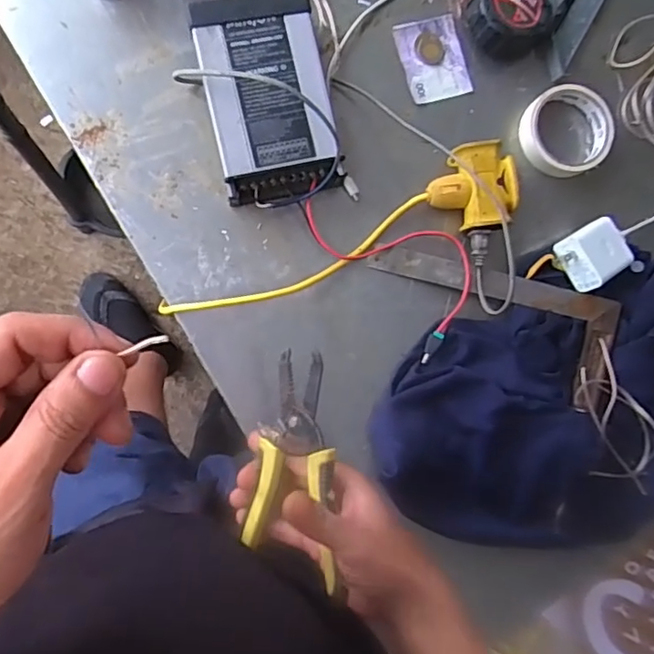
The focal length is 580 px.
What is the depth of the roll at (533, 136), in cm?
60.6
